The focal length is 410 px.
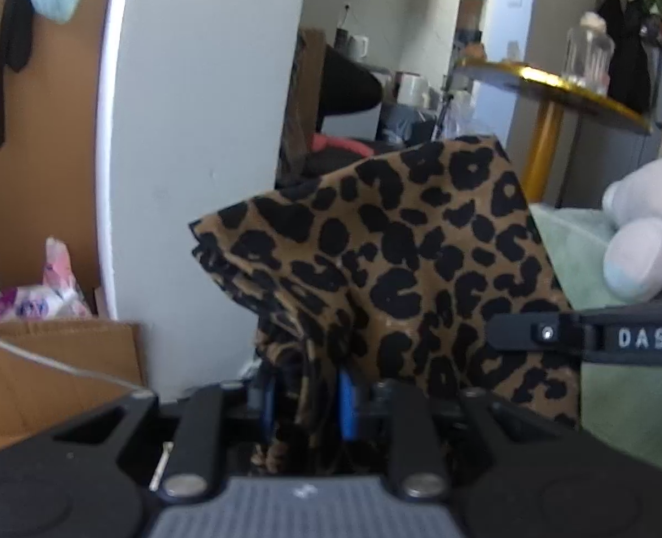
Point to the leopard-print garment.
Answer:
(397,267)

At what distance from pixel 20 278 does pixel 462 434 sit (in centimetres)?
75.6

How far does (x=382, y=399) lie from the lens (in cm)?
10.2

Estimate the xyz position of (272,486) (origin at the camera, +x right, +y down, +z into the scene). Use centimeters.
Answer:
(-0.9, 3.5, 5.9)

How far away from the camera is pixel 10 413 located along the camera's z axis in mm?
465

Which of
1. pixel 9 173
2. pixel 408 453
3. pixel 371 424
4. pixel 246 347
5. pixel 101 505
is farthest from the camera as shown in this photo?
pixel 246 347

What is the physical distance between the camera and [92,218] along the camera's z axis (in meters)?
0.58

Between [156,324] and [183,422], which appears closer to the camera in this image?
[183,422]

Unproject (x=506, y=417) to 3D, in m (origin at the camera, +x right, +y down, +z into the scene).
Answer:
(0.040, 0.034, 0.082)

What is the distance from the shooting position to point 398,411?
0.09 m

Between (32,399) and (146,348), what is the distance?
0.22 metres

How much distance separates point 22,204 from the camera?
0.52 metres

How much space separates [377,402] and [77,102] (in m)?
0.62

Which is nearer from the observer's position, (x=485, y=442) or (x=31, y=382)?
(x=485, y=442)

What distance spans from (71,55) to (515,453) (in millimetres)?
663

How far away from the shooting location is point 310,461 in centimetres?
12.5

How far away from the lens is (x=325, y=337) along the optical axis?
12.5 centimetres

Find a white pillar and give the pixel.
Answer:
(199, 129)

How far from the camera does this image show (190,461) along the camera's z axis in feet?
0.21
